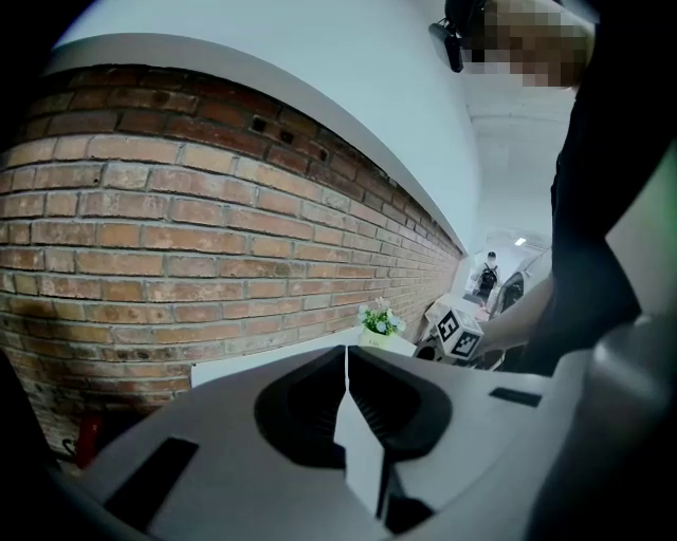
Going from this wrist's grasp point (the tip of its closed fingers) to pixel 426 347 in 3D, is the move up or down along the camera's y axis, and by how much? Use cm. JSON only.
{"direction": "down", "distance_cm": 13.6}

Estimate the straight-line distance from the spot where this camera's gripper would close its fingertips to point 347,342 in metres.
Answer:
0.567

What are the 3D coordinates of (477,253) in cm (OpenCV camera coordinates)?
(242.9, -29.3, 229.9)

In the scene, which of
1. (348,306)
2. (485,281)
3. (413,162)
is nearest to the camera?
(413,162)

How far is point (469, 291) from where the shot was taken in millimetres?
2605

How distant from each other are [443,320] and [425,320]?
70.25 inches

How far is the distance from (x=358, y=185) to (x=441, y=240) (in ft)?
3.981

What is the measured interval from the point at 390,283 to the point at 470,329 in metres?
0.646

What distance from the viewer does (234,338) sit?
0.383 metres

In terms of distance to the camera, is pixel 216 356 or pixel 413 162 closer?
pixel 216 356

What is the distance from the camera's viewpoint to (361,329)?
0.753 meters

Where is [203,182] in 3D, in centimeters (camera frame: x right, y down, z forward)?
(-28.8, -18.5, 25.1)

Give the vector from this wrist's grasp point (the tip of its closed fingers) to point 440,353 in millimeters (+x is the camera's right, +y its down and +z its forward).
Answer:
(213, 132, 184)

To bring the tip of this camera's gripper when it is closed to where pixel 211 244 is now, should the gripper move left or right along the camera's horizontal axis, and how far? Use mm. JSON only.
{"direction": "left", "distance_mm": 296}

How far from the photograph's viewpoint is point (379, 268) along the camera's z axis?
29.86 inches

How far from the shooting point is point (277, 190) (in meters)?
0.365

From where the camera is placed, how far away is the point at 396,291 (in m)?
0.952

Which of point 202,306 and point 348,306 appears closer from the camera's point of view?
point 202,306

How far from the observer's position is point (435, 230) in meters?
1.165

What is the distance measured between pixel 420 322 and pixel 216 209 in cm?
193.9

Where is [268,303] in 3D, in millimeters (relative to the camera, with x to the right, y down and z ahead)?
(-206, 98, 431)

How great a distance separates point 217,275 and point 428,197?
33.09 inches

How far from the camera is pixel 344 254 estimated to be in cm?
57.7

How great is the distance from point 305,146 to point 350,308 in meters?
0.619

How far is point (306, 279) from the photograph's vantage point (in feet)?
1.630

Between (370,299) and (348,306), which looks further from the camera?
(370,299)

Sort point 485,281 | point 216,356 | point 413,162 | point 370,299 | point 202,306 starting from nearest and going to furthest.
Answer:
point 202,306, point 216,356, point 413,162, point 370,299, point 485,281
